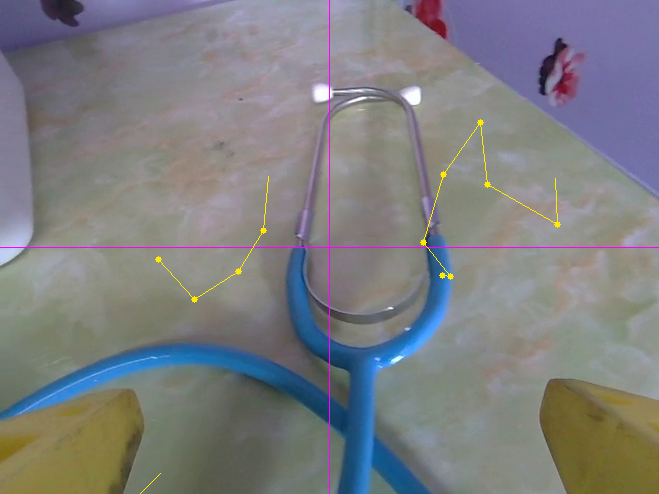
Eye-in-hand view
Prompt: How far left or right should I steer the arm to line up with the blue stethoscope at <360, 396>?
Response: right 8 millimetres

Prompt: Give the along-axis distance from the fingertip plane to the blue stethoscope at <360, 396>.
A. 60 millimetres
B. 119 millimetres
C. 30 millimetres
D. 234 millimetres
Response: C

